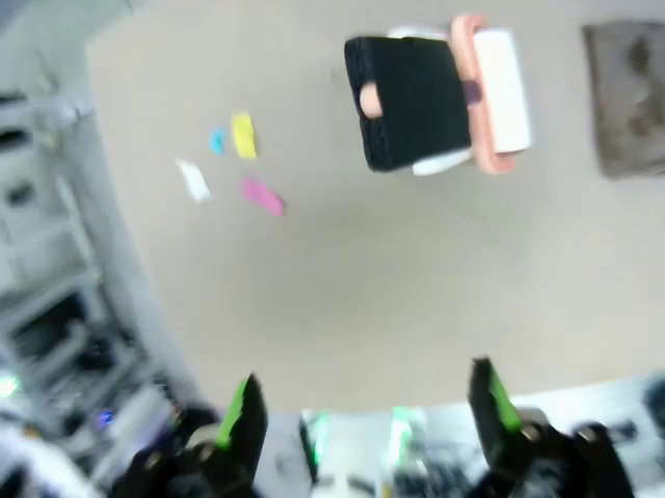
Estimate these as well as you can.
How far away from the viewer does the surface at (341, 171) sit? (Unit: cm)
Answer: Maybe 37 cm.
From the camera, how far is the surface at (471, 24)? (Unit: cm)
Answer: The depth is 24 cm.
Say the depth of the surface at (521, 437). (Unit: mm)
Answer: The depth is 87 mm.
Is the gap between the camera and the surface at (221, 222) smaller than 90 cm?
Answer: Yes.
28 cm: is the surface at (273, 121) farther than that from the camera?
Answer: Yes.
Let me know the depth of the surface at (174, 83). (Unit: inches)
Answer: About 15 in from the camera.
